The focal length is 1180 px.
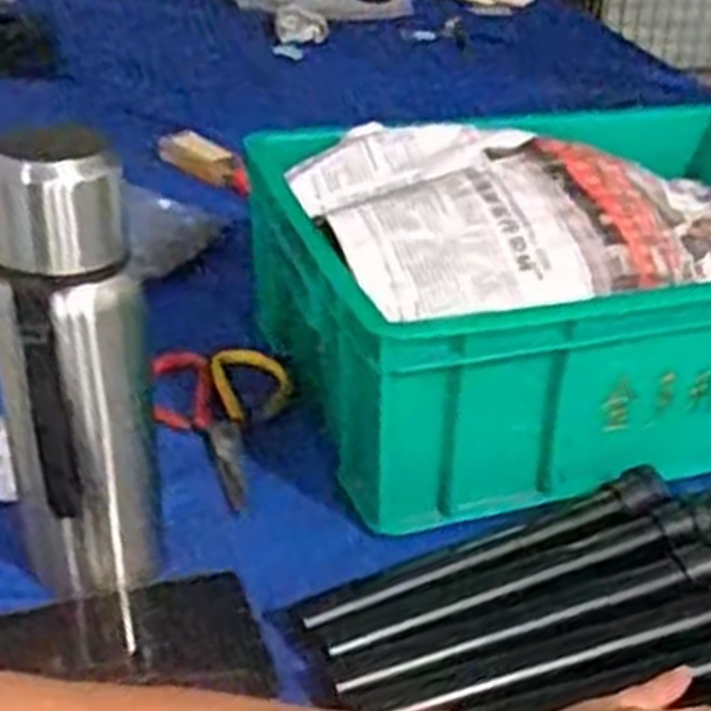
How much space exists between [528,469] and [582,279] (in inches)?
4.71

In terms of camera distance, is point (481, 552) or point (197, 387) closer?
point (481, 552)

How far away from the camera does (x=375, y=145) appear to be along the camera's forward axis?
0.844 m

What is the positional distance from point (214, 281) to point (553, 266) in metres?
0.352

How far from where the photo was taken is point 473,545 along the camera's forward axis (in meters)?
0.677

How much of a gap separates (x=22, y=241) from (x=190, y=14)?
1.071m

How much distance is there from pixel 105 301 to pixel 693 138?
56.6 cm

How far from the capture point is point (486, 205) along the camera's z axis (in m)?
0.743

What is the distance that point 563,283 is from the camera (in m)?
0.707

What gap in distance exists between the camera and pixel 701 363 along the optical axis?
71.7 cm

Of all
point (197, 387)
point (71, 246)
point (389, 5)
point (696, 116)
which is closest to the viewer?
point (71, 246)

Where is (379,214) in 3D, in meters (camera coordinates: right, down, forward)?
(0.016, -0.084, 0.730)

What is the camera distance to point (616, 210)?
765 millimetres

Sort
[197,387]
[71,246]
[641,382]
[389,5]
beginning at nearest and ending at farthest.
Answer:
1. [71,246]
2. [641,382]
3. [197,387]
4. [389,5]

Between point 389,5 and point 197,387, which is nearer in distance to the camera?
point 197,387

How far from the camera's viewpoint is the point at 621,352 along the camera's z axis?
2.266ft

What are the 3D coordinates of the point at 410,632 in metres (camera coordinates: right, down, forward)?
(0.029, 0.145, 0.613)

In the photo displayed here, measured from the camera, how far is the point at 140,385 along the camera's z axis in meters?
0.625

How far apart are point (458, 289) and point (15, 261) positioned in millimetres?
252

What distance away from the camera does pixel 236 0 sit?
1.607 metres

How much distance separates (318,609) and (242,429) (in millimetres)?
197

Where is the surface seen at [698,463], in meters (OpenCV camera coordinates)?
(0.225, 0.070, 0.757)

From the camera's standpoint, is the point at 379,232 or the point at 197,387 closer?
the point at 379,232
